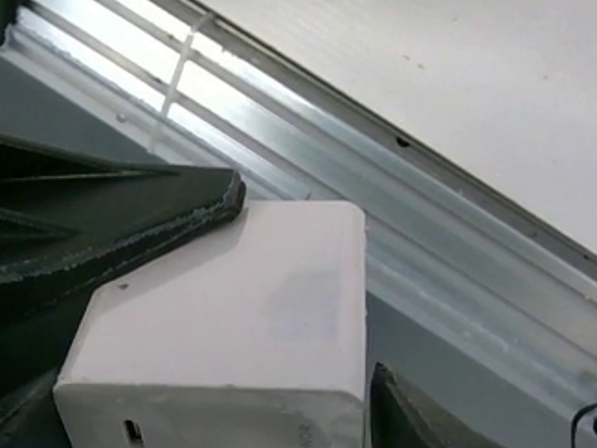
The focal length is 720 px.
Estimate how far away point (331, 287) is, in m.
0.137
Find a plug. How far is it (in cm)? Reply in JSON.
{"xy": [234, 316], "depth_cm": 13.3}
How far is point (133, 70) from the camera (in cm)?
41.1
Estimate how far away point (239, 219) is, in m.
0.156
